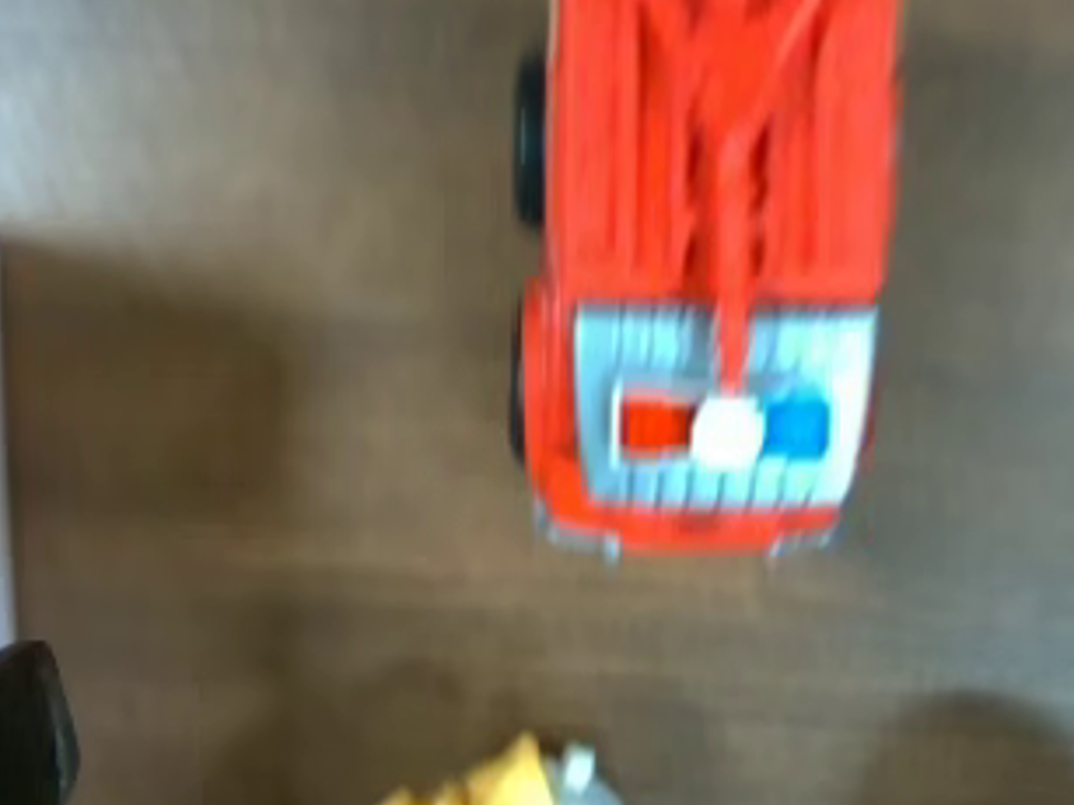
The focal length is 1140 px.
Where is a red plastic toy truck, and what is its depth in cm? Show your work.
Pixel: (708, 110)
Edges: (545, 244), (885, 248)
Apparent size = √((885 - 545)² + (248 - 244)²) = 340 px
Physical size ≈ 4.6 cm
Distance = focal length · physical size / apparent size = 1140 · 4.6 / 340 = 15.4 cm
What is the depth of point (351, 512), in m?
0.224
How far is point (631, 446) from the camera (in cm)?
15.4
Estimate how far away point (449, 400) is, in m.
0.222
